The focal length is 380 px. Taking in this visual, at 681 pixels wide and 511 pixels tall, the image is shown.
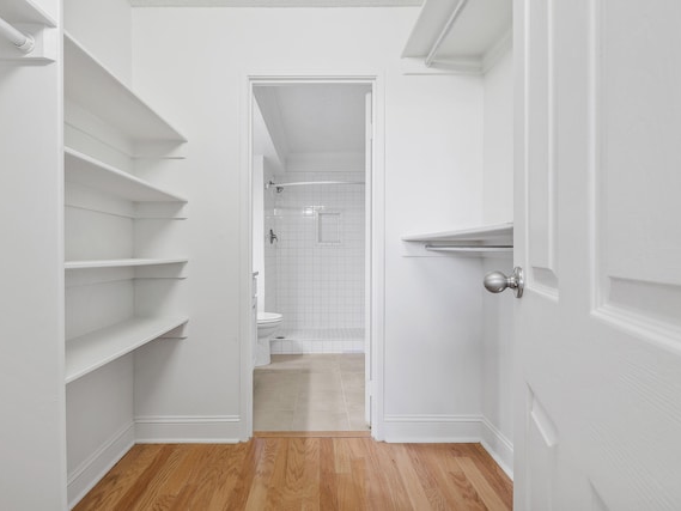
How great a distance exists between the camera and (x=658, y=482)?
1.05 ft

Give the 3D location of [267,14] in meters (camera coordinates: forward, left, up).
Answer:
(2.07, 0.40, 1.30)

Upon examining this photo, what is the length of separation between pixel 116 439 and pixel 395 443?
4.64ft

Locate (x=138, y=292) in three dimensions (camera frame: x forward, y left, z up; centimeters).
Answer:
(206, 110, -20)

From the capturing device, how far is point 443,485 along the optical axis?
1706 millimetres

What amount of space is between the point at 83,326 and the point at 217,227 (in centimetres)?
77

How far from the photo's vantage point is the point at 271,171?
450 centimetres

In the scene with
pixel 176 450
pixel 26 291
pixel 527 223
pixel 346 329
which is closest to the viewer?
pixel 527 223

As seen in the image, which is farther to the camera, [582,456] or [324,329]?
[324,329]

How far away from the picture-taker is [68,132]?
1504 mm

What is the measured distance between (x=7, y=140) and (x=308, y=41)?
153 centimetres

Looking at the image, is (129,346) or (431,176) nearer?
(129,346)

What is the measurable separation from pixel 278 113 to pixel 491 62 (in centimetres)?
198

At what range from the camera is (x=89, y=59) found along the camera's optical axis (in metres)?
1.24

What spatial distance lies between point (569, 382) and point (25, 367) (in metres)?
1.32

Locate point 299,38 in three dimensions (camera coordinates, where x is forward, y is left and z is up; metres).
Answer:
(2.08, 0.22, 1.18)

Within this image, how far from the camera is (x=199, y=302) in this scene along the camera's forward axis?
207 centimetres

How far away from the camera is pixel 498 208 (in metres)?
1.93

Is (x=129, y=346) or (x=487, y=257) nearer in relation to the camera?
(x=129, y=346)

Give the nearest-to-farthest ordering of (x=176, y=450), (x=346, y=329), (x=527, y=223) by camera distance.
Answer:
(x=527, y=223)
(x=176, y=450)
(x=346, y=329)

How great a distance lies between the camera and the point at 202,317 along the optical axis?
6.81 ft

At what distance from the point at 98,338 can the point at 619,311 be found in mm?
1812

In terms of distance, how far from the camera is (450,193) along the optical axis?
7.01ft
